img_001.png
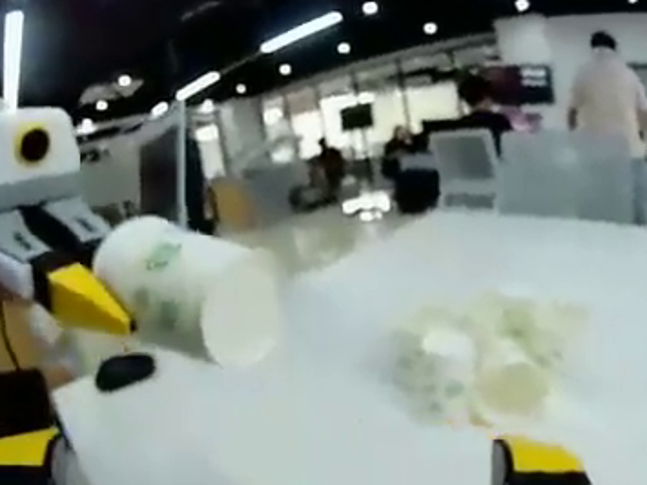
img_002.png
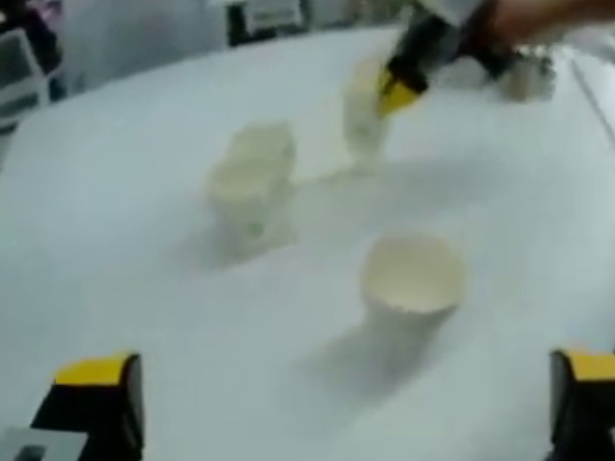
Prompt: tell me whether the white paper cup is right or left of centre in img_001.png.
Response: Left

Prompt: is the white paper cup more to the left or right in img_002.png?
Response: Right

